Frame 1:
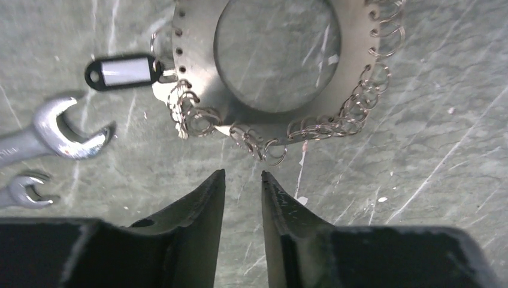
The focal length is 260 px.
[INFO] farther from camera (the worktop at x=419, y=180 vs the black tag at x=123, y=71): The worktop.
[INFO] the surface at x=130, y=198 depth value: 22.2cm.
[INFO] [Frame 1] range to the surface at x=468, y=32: 18.2cm.
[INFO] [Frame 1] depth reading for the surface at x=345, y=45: 18.0cm.
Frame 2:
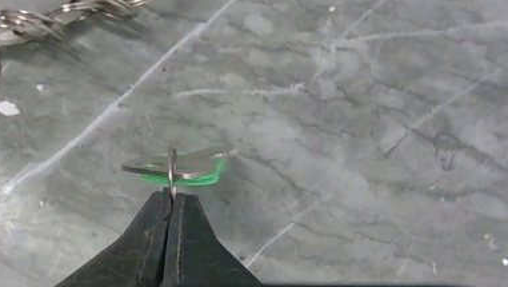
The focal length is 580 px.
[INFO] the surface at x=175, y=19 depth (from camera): 20.3cm.
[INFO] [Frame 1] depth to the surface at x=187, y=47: 17.3cm.
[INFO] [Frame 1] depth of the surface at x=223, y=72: 18.2cm.
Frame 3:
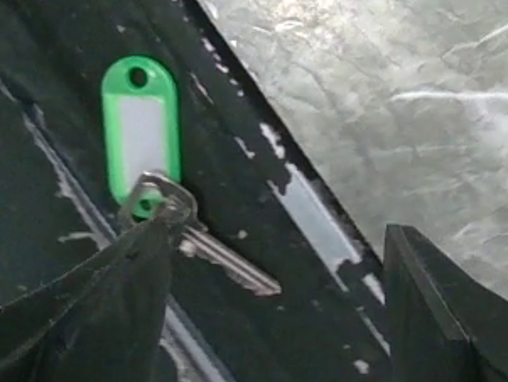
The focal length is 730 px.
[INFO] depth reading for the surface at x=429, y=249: 12.2cm.
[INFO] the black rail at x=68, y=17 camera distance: 21.2cm.
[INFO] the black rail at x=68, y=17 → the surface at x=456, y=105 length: 11.3cm.
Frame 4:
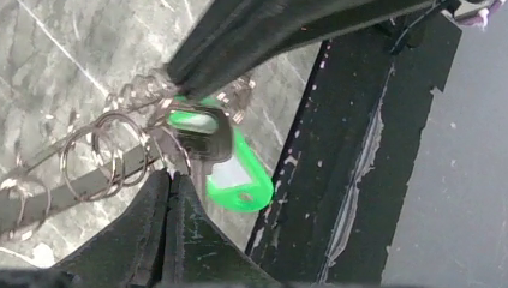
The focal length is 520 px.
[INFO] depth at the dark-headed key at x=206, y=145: 15.2cm.
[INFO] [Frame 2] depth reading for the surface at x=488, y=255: 21.3cm.
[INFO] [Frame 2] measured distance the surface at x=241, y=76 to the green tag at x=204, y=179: 3.8cm.
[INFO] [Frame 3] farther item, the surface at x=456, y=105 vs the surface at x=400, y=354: The surface at x=456, y=105.
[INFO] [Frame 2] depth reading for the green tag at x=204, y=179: 20.3cm.
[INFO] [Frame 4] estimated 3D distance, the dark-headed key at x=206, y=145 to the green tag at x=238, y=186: 2.2cm.
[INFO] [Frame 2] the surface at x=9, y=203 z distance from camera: 21.5cm.
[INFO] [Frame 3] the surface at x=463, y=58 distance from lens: 18.3cm.
